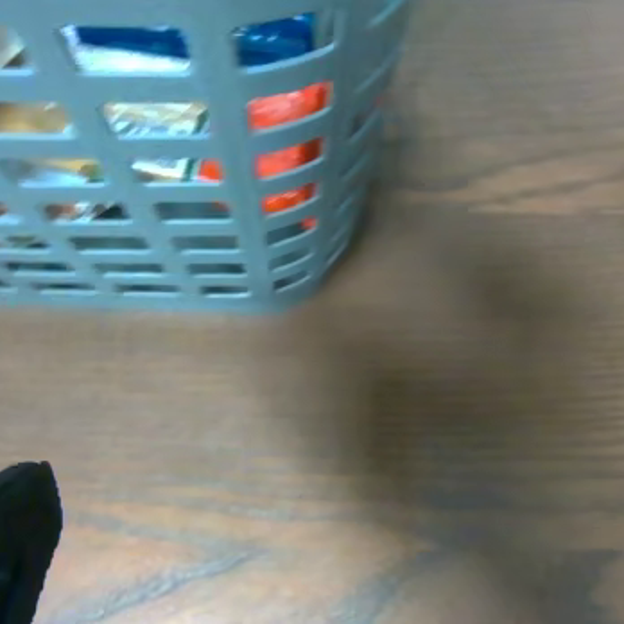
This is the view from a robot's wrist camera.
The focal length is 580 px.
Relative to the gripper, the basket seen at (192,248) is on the left.
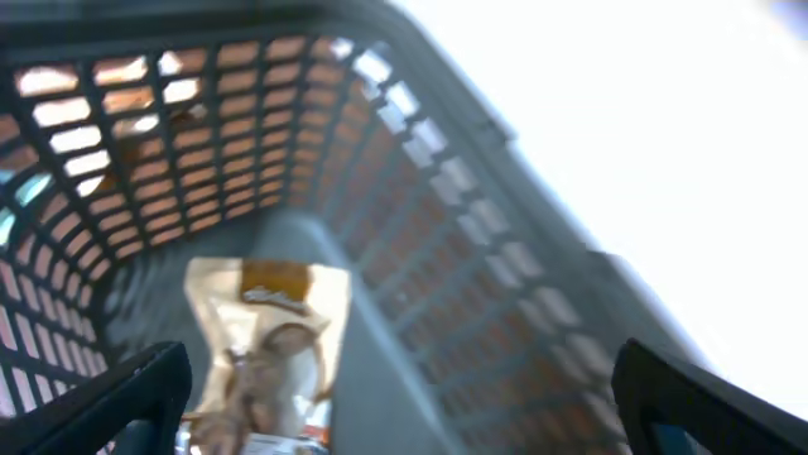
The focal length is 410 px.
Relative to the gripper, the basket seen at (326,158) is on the left.
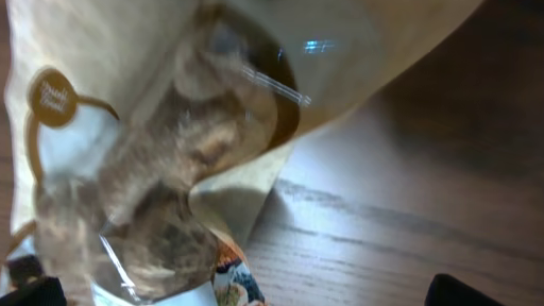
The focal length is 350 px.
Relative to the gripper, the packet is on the left.
